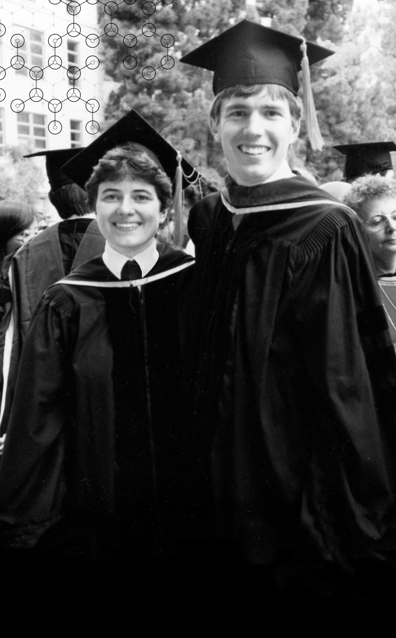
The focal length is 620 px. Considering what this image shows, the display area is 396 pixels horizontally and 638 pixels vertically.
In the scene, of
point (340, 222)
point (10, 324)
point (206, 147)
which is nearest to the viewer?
point (340, 222)

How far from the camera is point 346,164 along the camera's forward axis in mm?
2527

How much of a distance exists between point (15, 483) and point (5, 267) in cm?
112

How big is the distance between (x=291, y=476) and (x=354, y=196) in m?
1.06

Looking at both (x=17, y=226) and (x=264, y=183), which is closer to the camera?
(x=264, y=183)

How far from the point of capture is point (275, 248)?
212 centimetres

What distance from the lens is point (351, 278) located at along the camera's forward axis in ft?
6.73

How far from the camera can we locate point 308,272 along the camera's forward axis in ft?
6.84

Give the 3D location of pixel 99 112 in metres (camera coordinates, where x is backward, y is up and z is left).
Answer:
(-2.58, 0.85, 0.41)

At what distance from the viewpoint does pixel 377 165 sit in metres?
2.50

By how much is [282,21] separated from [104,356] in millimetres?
1427

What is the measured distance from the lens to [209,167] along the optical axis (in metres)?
2.44

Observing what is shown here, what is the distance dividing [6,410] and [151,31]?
5.56 ft

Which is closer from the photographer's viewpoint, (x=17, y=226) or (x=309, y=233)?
(x=309, y=233)

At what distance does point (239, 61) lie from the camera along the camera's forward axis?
2.17 metres

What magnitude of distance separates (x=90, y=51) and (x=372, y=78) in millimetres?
1144

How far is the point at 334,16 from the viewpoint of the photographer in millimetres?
2344

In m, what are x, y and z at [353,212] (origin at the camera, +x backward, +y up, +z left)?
(-2.07, 0.35, -0.52)

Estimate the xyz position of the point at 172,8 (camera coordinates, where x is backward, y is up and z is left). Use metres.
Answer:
(-2.46, 1.22, 0.10)

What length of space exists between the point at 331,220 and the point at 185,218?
1591mm

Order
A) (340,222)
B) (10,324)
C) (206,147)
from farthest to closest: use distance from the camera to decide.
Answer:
(10,324), (206,147), (340,222)

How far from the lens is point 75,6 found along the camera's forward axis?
2.57m
